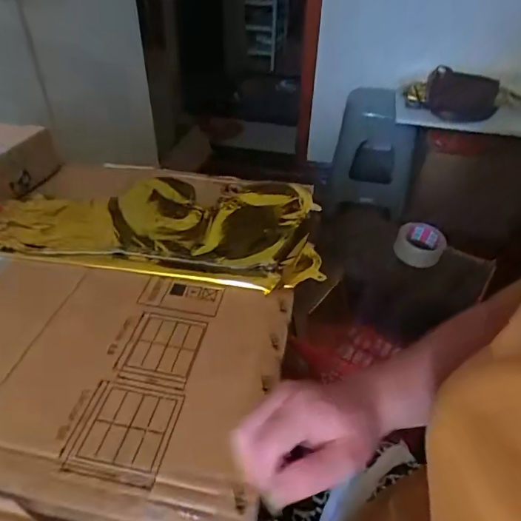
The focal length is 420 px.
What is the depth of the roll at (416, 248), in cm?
95.9
